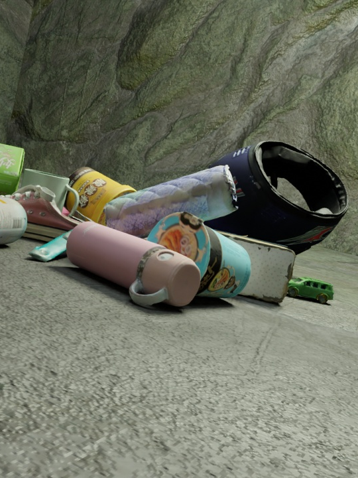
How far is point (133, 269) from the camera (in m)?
0.724
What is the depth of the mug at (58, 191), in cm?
111.7
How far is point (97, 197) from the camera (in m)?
1.103
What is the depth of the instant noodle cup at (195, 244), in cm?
80.4
